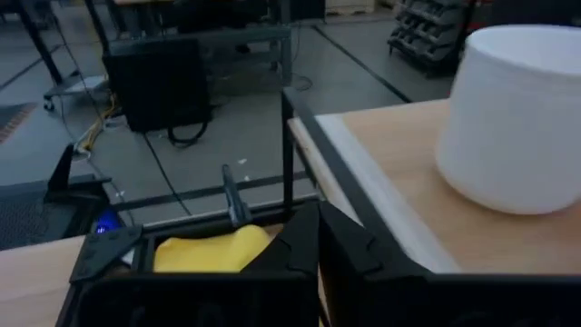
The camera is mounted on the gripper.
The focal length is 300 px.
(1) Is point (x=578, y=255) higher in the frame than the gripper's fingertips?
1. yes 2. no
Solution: 2
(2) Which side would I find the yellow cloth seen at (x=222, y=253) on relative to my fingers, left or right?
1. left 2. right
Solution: 1
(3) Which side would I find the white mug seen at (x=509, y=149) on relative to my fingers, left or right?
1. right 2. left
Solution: 1
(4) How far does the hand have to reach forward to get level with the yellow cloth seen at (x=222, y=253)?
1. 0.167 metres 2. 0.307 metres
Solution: 1
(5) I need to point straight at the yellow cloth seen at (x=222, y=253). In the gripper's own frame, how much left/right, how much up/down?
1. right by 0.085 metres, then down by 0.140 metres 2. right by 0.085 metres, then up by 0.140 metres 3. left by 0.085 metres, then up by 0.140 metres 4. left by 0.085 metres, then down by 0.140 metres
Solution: 4
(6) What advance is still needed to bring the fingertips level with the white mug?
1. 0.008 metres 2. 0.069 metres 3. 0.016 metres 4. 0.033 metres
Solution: 2
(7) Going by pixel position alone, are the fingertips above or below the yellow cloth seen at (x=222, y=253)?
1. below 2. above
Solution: 2
